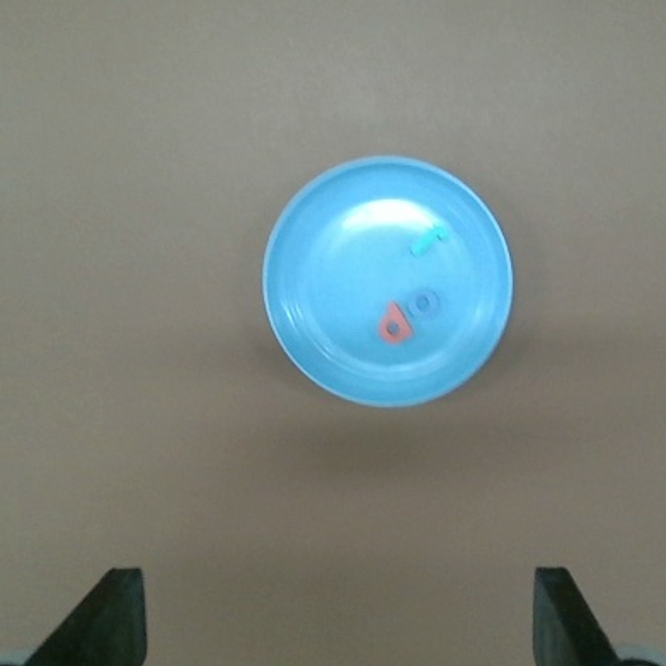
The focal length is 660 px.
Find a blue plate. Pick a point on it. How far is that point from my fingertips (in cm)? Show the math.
Where the fingertips would meet: at (342, 582), depth ≈ 16.4 cm
Blue plate: at (329, 293), depth ≈ 54.5 cm
Ahead = object depth - fingertip depth = 54.5 - 16.4 = 38.1 cm
Right of the fingertips ≈ -3.4 cm
Down from the fingertips ≈ -9.4 cm
Total distance = √(ahead² + right² + down²) = √(38.1² + (-3.4)² + (-9.4)²) = 39.4 cm
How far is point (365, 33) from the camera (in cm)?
51.5
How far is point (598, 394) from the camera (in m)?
0.560
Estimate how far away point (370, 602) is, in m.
0.600
